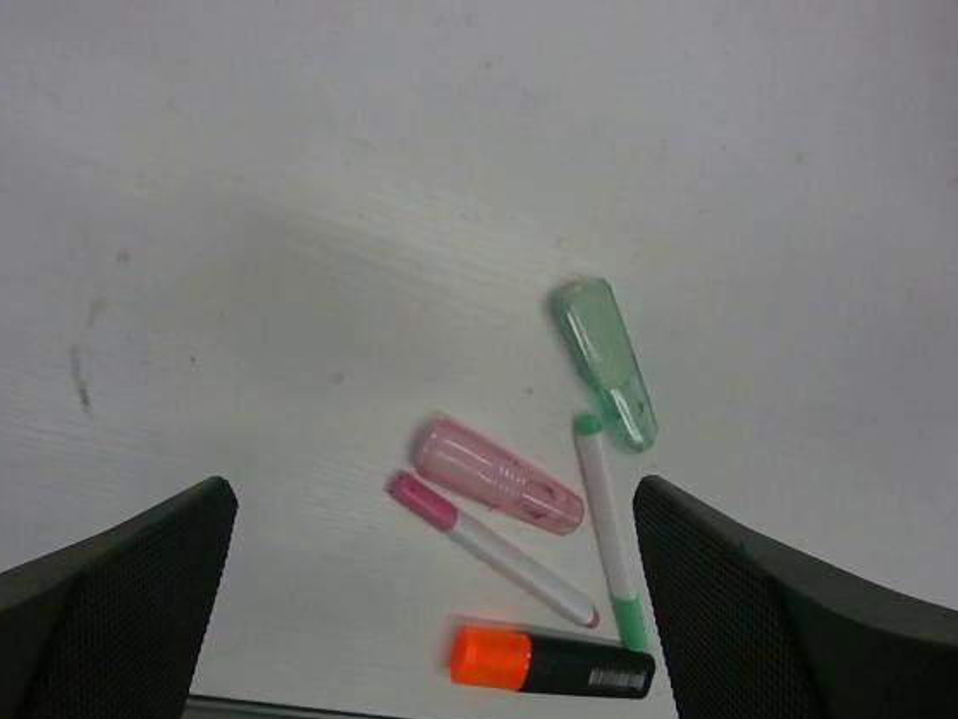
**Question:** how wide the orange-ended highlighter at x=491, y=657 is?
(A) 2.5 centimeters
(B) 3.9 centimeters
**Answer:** A

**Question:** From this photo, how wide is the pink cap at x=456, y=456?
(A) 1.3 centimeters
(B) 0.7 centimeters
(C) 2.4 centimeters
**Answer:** C

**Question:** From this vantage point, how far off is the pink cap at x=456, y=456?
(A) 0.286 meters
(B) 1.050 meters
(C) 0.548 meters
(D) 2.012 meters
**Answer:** A

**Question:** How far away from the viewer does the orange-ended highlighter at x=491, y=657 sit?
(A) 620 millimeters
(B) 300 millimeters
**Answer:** B

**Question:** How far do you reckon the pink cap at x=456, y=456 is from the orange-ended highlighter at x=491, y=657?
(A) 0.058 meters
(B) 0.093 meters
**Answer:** B

